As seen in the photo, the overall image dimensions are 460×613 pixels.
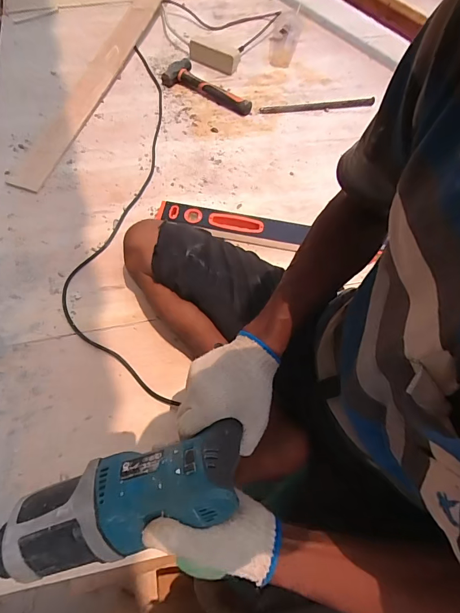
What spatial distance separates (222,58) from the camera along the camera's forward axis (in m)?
1.012

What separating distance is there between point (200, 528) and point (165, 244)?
16.26 inches

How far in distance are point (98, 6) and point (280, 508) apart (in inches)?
55.02

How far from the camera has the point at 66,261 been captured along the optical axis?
2.384 feet

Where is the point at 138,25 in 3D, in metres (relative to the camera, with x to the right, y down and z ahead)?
(-0.271, -0.829, 0.959)

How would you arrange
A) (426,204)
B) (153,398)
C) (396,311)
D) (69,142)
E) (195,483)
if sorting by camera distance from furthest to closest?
1. (69,142)
2. (153,398)
3. (195,483)
4. (396,311)
5. (426,204)

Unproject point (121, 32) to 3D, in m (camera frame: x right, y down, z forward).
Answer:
(-0.310, -0.784, 0.927)

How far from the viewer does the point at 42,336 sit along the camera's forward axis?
66.7 cm

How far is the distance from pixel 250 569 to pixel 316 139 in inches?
36.63

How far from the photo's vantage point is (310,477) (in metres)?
0.549

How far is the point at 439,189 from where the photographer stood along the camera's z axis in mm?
258

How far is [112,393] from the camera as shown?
2.099 ft

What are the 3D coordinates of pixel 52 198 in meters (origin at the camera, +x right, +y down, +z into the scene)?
(-0.415, -0.254, 0.773)

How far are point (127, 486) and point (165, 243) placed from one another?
37.8 centimetres

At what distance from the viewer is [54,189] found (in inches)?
30.89

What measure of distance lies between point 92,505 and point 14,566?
100 mm

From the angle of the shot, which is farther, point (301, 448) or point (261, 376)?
point (301, 448)

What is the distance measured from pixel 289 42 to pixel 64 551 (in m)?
1.334

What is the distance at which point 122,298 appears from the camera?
71.9cm

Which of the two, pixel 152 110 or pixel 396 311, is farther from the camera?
pixel 152 110

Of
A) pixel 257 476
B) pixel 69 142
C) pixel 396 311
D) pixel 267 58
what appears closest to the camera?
pixel 396 311

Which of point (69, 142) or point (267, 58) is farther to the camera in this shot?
point (267, 58)

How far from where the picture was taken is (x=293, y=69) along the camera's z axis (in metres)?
1.060
